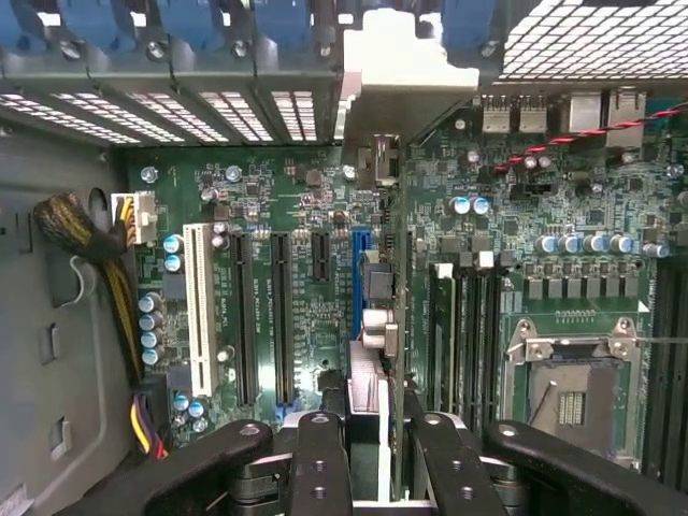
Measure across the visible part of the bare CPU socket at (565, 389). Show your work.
Real size ≈ 7.9 cm
Edge pixels: (504, 388), (642, 392)
Size in pixels = √((642 − 504)² + (392 − 388)²) = 138 px
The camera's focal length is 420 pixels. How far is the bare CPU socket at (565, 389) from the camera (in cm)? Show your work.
Distance = focal length × real size ÷ size in pixels = 420 × 7.9 ÷ 138 = 24.0 cm
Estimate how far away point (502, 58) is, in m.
0.106
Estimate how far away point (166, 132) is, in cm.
17.5
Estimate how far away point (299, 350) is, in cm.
22.3
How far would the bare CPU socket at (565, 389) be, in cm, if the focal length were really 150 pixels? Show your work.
Distance = focal length × real size ÷ size in pixels = 150 × 7.9 ÷ 138 = 8.6 cm
